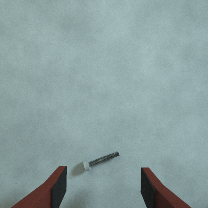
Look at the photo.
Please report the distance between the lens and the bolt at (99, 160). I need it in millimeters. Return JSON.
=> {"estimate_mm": 163}
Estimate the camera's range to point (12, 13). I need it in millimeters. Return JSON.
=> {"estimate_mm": 169}
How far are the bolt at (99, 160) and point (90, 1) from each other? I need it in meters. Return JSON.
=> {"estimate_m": 0.175}
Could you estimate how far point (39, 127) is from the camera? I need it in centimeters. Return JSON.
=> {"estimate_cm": 17.2}
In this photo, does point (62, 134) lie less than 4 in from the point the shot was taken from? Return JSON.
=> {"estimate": false}
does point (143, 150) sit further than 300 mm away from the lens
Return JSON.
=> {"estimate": false}
